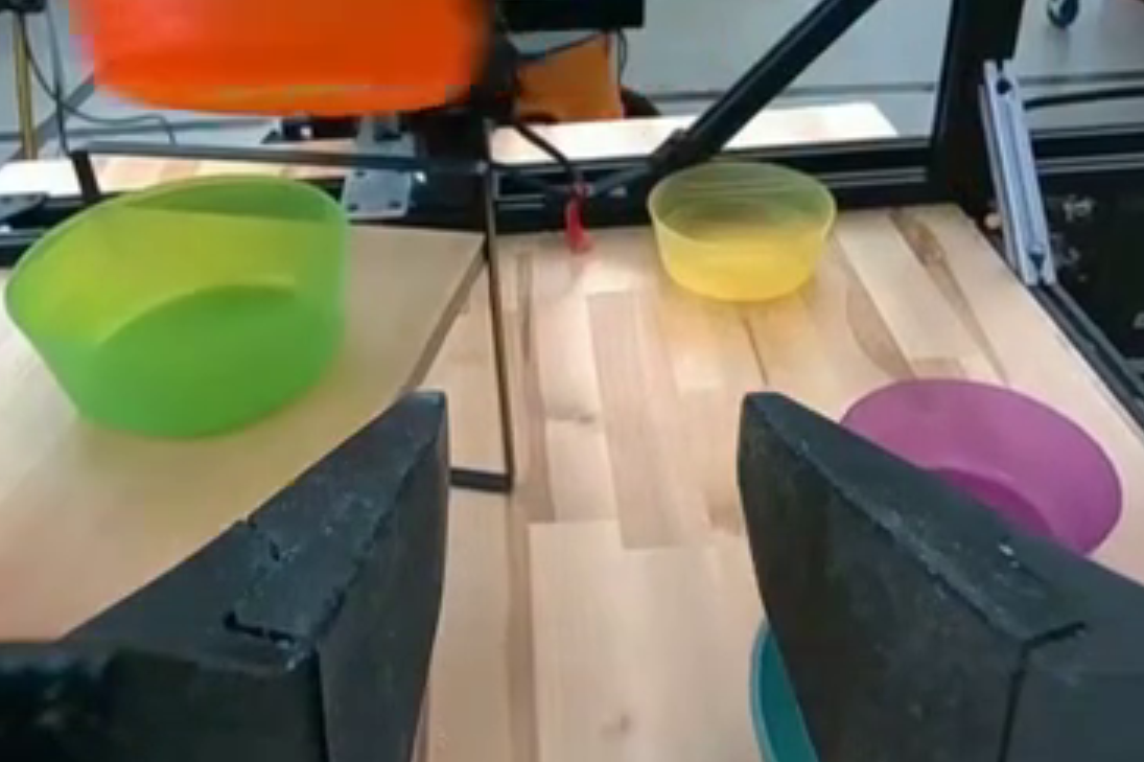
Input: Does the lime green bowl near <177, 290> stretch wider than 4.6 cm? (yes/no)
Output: Yes
